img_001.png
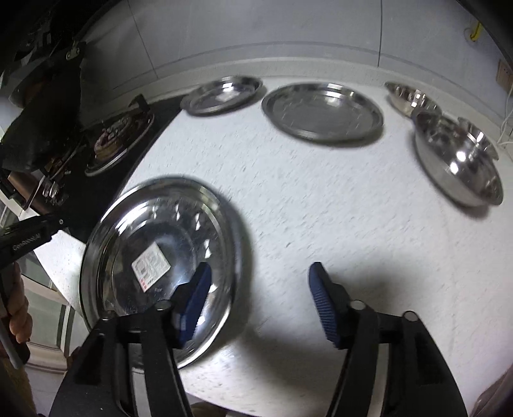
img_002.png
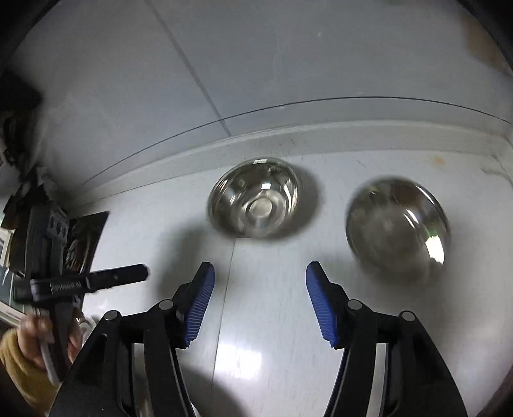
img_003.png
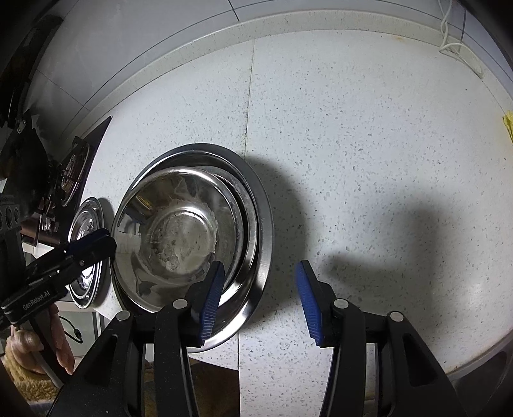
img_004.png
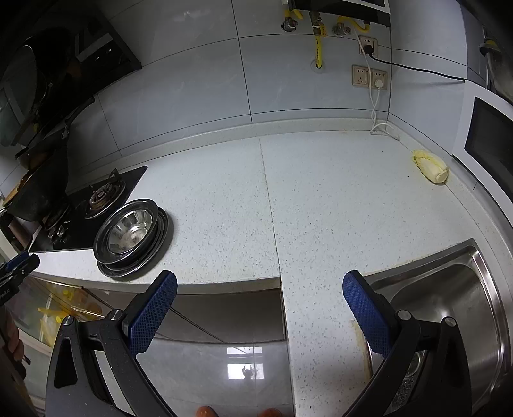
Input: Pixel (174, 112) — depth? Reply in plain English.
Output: It's roughly 63.3 cm from the lens.
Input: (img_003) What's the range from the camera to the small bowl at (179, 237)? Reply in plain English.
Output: I'd say 18.7 cm.
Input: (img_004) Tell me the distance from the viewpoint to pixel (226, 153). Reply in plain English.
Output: Pixel (226, 153) sits about 63.0 cm away.
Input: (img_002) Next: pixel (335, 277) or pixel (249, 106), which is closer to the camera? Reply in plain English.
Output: The closer one is pixel (335, 277).
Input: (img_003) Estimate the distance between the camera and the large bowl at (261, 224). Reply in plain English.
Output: 14.5 cm, roughly.
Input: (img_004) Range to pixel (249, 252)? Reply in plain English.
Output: Close to 34.5 cm.
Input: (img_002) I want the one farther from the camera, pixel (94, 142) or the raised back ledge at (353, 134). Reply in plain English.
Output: Pixel (94, 142) is further.
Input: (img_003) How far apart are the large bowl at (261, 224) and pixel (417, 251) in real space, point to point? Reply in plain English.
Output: It comes to 14.7 cm.
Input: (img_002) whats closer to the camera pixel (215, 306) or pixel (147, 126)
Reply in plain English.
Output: Pixel (215, 306) is in front.
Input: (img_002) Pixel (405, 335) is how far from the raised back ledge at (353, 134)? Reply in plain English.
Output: Around 31.2 cm, point to point.
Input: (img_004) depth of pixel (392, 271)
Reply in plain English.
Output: 27.5 cm.
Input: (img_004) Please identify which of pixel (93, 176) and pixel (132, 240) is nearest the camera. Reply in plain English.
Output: Going with pixel (132, 240).
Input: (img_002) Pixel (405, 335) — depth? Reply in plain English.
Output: Pixel (405, 335) sits about 4.8 cm away.
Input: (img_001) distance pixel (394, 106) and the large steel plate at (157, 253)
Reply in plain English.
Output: Close to 39.4 cm.
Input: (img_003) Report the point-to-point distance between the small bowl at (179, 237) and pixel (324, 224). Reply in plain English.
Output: They're about 13.9 cm apart.
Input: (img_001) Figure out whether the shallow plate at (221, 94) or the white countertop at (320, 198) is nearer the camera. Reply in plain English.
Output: The closer one is the white countertop.
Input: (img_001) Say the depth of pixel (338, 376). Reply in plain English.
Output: 8.8 cm from the camera.
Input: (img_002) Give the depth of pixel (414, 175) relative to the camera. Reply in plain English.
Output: The depth is 23.8 cm.
